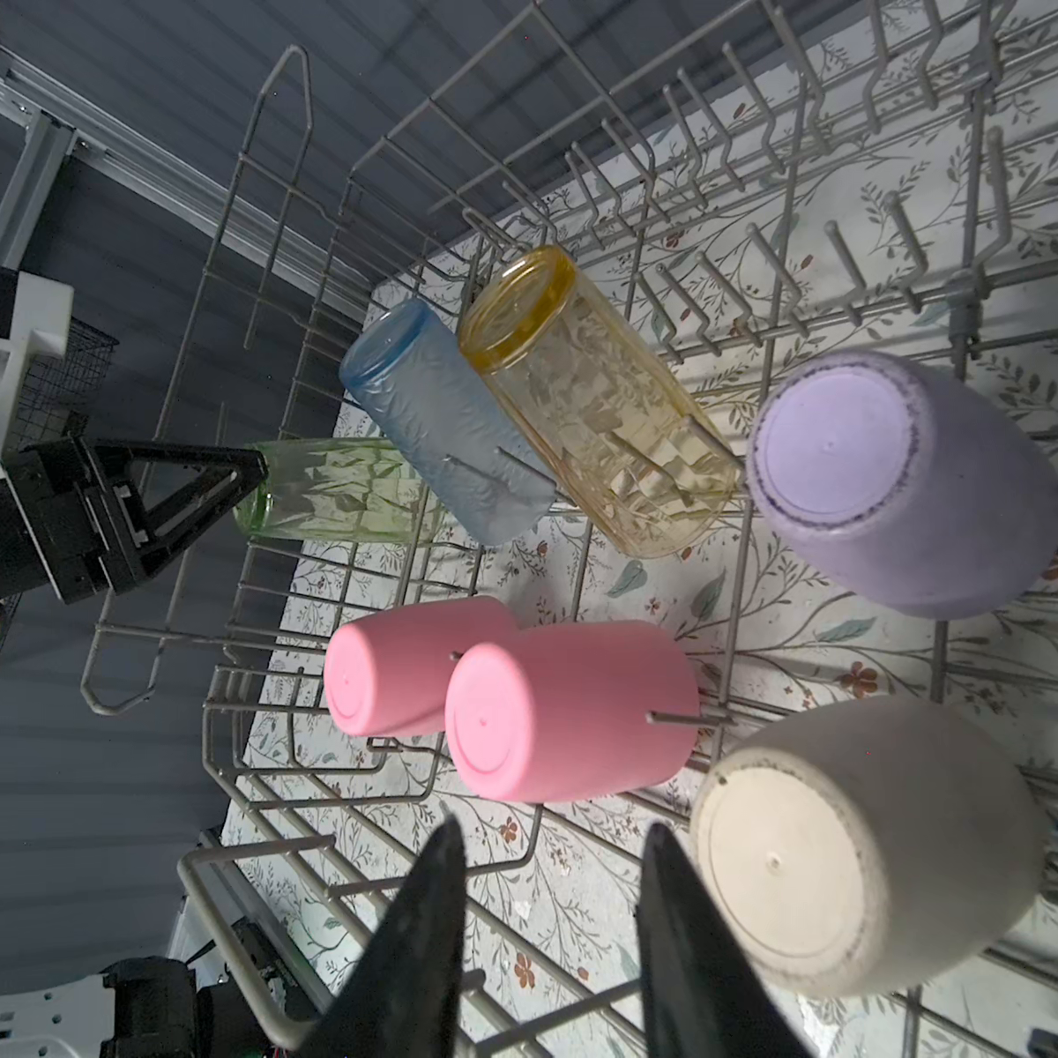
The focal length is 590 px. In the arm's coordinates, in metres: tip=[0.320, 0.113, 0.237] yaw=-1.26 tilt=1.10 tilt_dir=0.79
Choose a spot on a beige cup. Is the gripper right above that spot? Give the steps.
Beige cup: at (861, 845)
Going straight down, the gripper lands at: (776, 846)
Offset right in the picture ~ 0.020 m
Offset up in the picture ~ 0.001 m
Picture right, in the arm's axes = (cos(yaw), sin(yaw)) = (cos(-1.26), sin(-1.26)) = (0.306, -0.952)
Picture up, in the arm's axes = (-sin(yaw), cos(yaw)) = (0.952, 0.306)
Move = offset right * picture right + offset up * picture up = 0.020 * (0.306, -0.952) + 0.001 * (0.952, 0.306) = (0.007, -0.019) m
Target = tip + move = (0.320, 0.113) + (0.007, -0.019) = (0.327, 0.094) m
Distance to move = sqrt(0.007**2 + (-0.019)**2) = 0.02025 m
Lined up (within 0.02 m)? 0.02025 >= 0.02, so no
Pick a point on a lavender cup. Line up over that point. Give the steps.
Lavender cup: at (907, 485)
Going straight down, the gripper lands at: (776, 846)
Offset right in the picture ~ 0.048 m
Offset up in the picture ~ 0.079 m
Picture right, in the arm's axes = (cos(yaw), sin(yaw)) = (cos(-1.26), sin(-1.26)) = (0.306, -0.952)
Picture up, in the arm's axes = (-sin(yaw), cos(yaw)) = (0.952, 0.306)
Move = offset right * picture right + offset up * picture up = 0.048 * (0.306, -0.952) + 0.079 * (0.952, 0.306) = (0.090, -0.022) m
Target = tip + move = (0.320, 0.113) + (0.090, -0.022) = (0.410, 0.091) m
Distance to move = sqrt(0.090**2 + (-0.022)**2) = 0.093 m
Lined up already (within 0.02 m)? 0.093 >= 0.02, so no
